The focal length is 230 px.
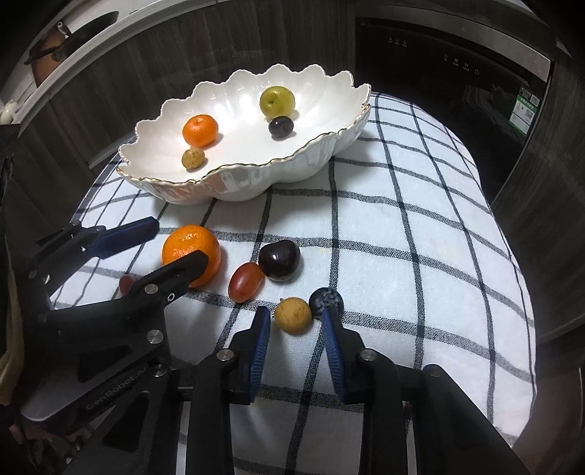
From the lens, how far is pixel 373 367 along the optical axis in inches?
2.67

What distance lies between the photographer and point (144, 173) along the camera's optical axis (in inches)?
7.22

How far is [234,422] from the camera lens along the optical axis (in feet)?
0.336

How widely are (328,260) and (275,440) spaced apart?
125 mm

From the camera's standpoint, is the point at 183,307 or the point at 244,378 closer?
the point at 244,378

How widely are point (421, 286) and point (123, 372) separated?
0.169 meters

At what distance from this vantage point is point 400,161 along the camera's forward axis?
0.207 meters

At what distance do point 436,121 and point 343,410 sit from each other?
387 millimetres

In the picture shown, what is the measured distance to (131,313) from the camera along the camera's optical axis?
73 mm

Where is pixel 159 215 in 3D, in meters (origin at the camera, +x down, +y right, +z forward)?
(-0.039, -0.143, 0.203)

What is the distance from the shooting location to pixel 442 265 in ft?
0.462

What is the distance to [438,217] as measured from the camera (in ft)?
0.536

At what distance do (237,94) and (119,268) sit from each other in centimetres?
28.9

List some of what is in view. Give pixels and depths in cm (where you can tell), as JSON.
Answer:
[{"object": "small tan fruit", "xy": [293, 315], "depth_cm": 12.1}, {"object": "checked cloth", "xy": [402, 234], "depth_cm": 16.0}, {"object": "blueberry", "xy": [326, 300]}]

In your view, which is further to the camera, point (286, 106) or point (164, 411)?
point (286, 106)

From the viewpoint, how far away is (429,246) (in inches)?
5.93

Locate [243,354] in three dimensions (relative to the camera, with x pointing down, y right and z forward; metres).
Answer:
(0.039, -0.020, 0.078)

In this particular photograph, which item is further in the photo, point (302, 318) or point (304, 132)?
point (304, 132)
